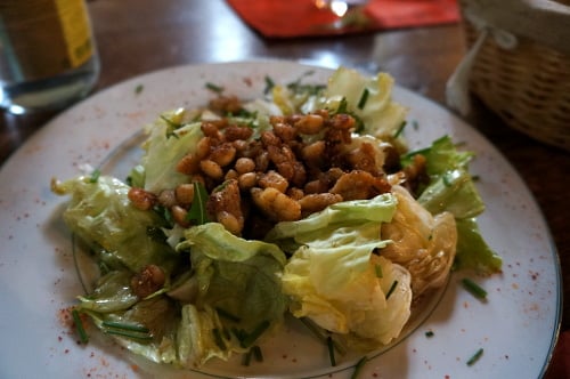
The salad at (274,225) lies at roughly 0.383 meters from the camera.
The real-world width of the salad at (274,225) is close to 0.178 meters.
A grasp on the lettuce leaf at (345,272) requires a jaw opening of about 0.061 meters.
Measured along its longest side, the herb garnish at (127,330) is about 0.022 meters.
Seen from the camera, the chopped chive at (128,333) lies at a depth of 0.352 meters.
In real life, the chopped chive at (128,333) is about 0.021 meters long.
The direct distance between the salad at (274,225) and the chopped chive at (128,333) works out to 0.082 meters.
